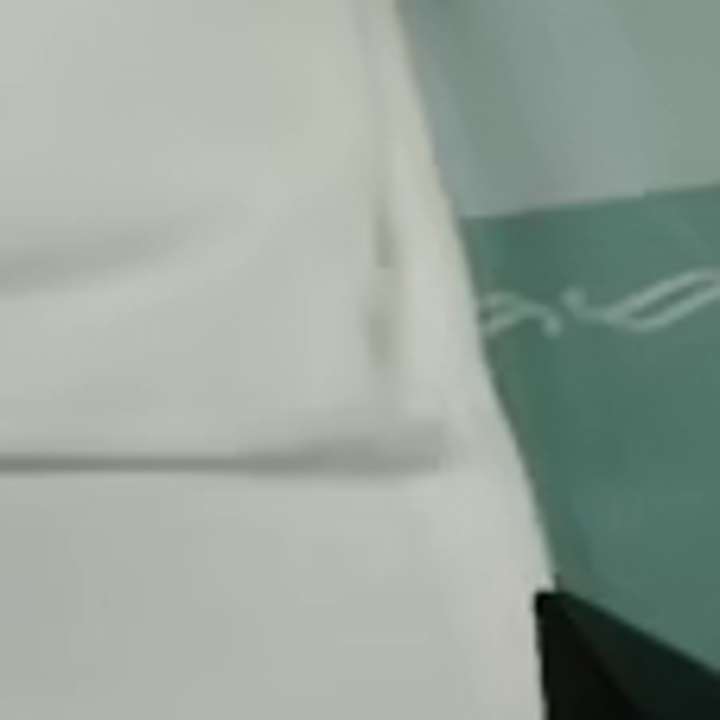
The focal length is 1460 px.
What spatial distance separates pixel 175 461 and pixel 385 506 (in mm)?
49

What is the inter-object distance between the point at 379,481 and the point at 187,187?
0.070 m

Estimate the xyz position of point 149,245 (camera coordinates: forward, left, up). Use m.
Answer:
(0.299, 0.043, 0.024)

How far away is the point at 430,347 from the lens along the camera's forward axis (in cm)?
28.0

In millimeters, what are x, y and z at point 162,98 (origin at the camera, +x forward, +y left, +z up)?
(286, 39, 52)

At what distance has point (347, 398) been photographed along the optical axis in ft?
0.953

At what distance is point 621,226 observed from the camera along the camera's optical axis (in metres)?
0.258

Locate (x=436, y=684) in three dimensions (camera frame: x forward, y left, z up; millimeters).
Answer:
(306, -16, -67)

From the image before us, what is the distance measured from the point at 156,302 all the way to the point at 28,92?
5.1 cm

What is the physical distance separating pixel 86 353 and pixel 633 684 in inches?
7.00

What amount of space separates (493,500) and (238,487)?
0.186 feet

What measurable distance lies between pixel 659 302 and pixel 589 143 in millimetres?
30

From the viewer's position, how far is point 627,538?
27.7 centimetres

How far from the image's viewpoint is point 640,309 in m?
0.261

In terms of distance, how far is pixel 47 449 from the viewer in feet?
1.071

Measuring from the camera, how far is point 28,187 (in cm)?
30.5

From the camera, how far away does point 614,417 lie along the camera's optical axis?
0.270 m

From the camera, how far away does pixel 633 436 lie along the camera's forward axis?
0.884ft
